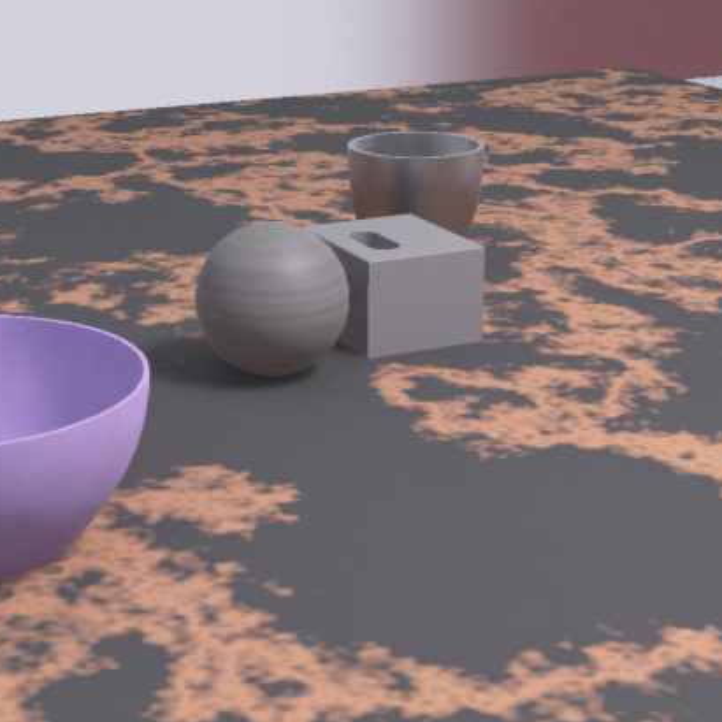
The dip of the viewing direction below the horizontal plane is 19°.
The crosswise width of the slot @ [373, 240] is 0.6 in.
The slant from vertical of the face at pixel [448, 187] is 4°.
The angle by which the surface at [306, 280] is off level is 62°.
